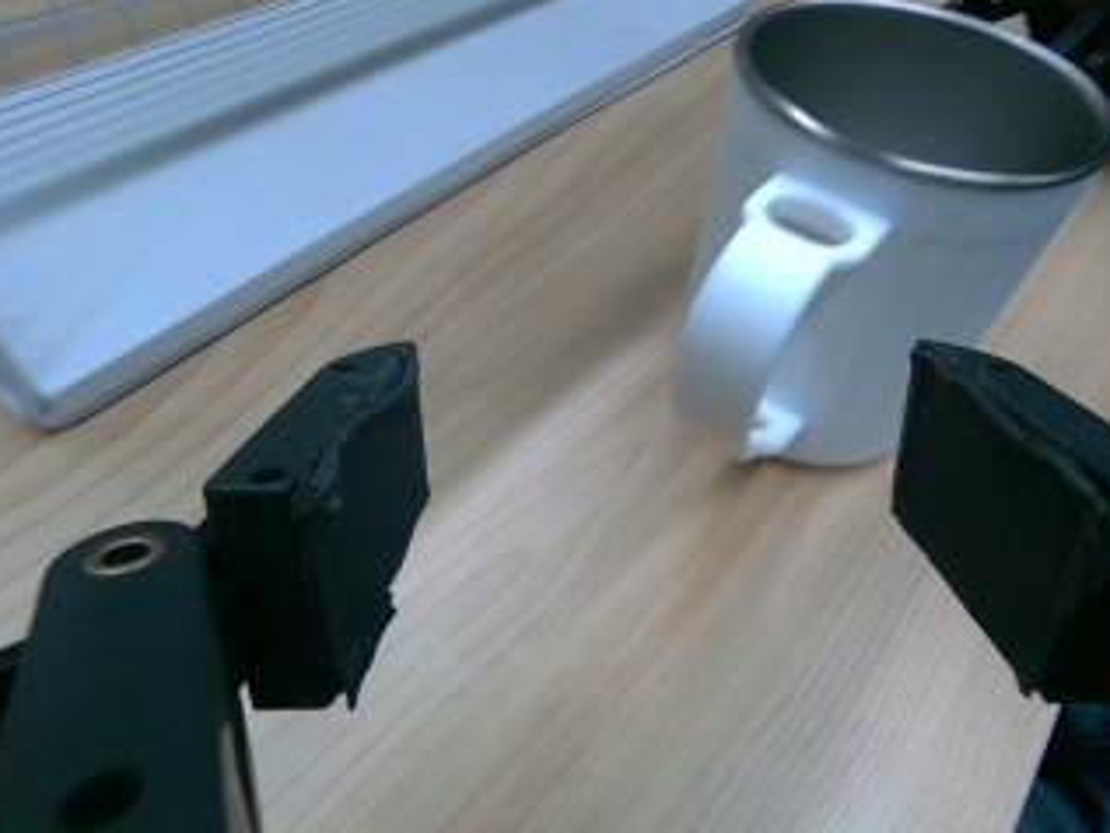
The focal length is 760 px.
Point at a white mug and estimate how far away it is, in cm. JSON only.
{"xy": [915, 246], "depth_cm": 16.1}
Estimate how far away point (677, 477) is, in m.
0.22
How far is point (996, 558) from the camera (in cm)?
8.4
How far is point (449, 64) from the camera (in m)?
0.33
